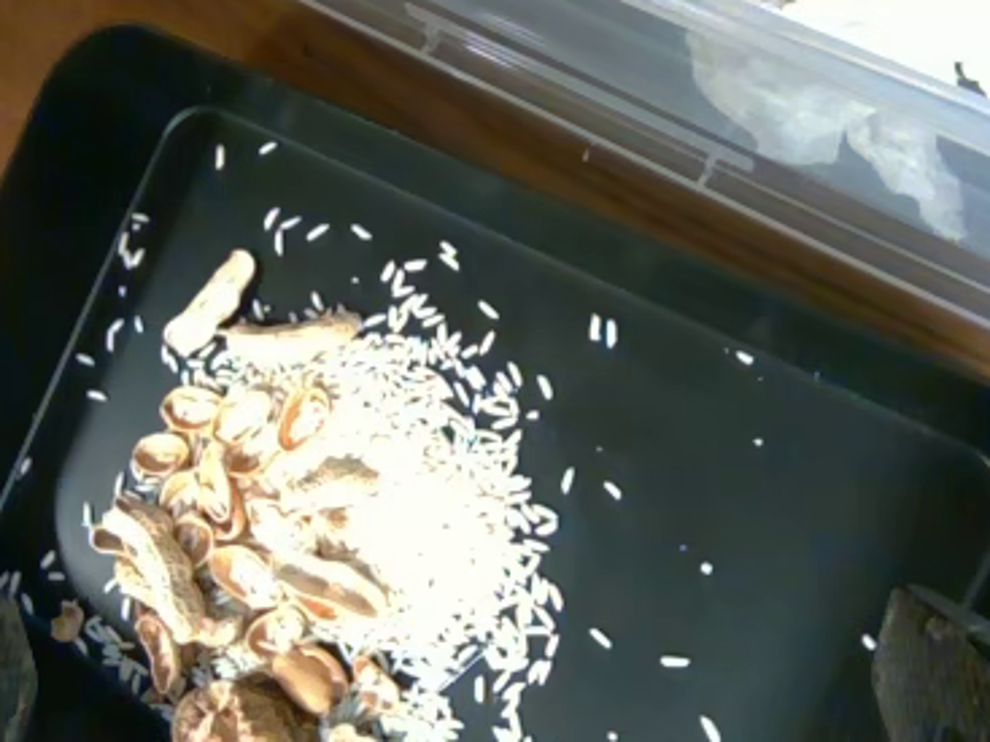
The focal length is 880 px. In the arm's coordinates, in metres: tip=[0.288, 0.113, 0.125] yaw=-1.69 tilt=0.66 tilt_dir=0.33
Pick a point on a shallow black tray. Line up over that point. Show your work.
Shallow black tray: pixel (910, 478)
Where the gripper would land: (621, 531)
Gap right in the image ~ 0.066 m
Gap up in the image ~ 0.015 m
Image right, in the arm's axes = (cos(yaw), sin(yaw)) = (cos(-1.69), sin(-1.69)) = (-0.119, -0.993)
Image up, in the arm's axes = (-sin(yaw), cos(yaw)) = (0.993, -0.119)
Move = gap right * image right + gap up * image up = 0.066 * (-0.119, -0.993) + 0.015 * (0.993, -0.119) = (0.007, -0.067) m
New position = tip + move = (0.288, 0.113) + (0.007, -0.067) = (0.295, 0.046) m
Length of the move = sqrt(0.007**2 + (-0.067)**2) = 0.067 m
Lined up to begin with (within 0.02 m)? 0.067 >= 0.02, so no
